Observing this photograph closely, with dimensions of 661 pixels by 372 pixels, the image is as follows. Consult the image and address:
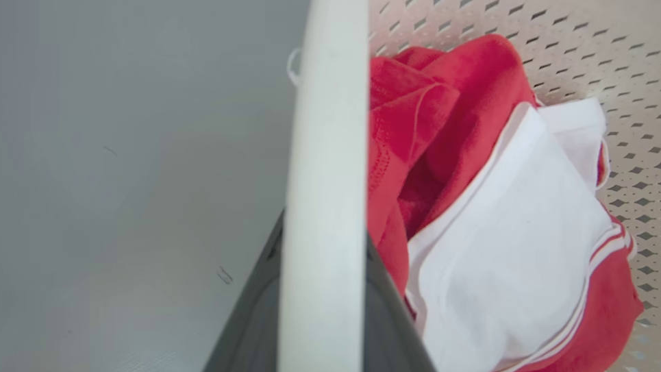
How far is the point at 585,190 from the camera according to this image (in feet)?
0.514

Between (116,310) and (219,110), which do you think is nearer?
(116,310)

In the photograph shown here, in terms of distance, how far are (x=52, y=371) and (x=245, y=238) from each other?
24.4 centimetres

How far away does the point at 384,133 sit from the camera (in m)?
0.115

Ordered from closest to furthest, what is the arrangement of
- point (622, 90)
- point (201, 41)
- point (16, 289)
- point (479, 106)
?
point (479, 106), point (622, 90), point (16, 289), point (201, 41)

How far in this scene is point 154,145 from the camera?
377 mm

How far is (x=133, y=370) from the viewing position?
33.6 cm

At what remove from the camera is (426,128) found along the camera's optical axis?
119 millimetres

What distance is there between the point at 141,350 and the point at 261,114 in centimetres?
30.5

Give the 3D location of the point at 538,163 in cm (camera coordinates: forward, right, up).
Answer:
(13.6, 8.2, 0.9)

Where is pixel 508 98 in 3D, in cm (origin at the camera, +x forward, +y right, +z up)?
(12.7, 6.5, 3.2)

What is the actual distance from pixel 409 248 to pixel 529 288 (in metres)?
0.060

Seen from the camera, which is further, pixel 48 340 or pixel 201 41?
pixel 201 41

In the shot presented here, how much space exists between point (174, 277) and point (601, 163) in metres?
0.393

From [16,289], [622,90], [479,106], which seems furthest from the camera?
[16,289]

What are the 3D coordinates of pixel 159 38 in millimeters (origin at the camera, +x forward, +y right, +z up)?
(392, -209, 181)

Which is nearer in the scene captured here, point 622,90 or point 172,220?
point 622,90

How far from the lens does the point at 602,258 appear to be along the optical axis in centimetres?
17.1

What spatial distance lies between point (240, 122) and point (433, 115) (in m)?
0.330

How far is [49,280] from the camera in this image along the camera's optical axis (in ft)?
1.060

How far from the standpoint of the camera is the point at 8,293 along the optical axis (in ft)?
1.010

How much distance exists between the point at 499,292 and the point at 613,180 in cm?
15.1

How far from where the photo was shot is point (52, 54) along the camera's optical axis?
13.84 inches
